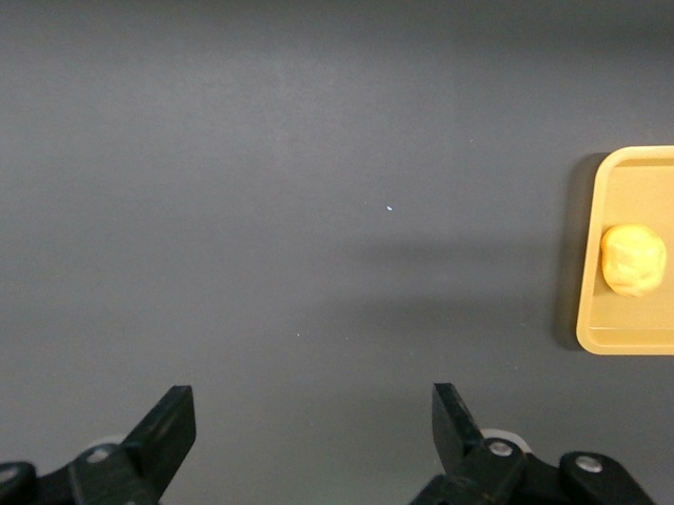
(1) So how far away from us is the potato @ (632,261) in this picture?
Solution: 47.7 centimeters
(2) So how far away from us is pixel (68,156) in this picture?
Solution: 52.7 centimeters
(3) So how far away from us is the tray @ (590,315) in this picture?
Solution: 52.4 centimeters
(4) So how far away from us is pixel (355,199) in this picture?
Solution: 52.4 centimeters
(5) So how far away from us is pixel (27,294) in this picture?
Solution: 57.6 centimeters
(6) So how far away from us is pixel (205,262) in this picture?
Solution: 55.3 centimeters
